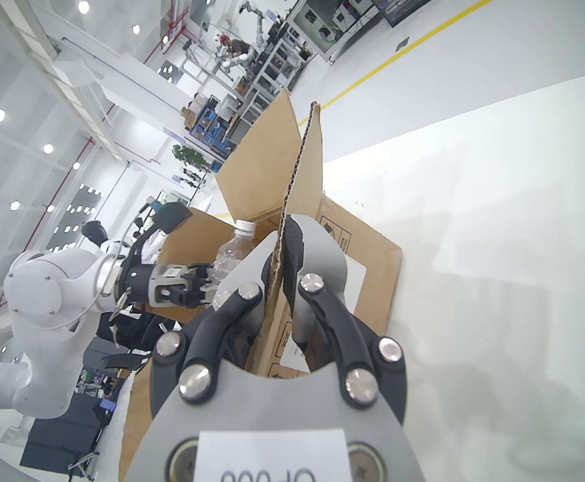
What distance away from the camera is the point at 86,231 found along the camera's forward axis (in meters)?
1.888

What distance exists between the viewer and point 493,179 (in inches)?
10.17

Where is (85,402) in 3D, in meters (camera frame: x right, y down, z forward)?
(-3.897, 3.050, 3.766)

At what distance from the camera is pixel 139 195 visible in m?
6.832

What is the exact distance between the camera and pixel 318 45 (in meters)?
2.894

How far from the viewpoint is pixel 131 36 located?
4781 millimetres

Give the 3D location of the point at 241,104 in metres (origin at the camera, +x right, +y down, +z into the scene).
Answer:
(-1.280, -3.361, 5.224)

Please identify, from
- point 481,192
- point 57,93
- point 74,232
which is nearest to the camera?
point 481,192

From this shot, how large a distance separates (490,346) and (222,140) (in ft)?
21.358

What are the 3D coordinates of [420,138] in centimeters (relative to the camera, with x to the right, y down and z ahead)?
(22.3, -17.9, 37.7)

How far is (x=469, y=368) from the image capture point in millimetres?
209

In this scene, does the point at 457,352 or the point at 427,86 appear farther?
the point at 427,86

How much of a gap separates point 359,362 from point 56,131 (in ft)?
28.718

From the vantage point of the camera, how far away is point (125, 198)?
668.3 centimetres

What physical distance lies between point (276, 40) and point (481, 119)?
19.323 feet

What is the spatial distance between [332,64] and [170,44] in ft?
18.282

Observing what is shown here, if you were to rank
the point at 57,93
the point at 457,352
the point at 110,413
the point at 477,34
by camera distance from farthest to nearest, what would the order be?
the point at 57,93 > the point at 110,413 > the point at 477,34 > the point at 457,352

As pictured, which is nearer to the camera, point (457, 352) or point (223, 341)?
point (223, 341)

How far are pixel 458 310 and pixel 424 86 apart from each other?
165.9 cm

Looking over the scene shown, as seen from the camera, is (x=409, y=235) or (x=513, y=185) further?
(x=409, y=235)

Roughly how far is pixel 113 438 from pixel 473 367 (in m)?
5.529

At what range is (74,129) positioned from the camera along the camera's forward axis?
5.784 m

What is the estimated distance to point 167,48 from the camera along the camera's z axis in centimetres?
556.4
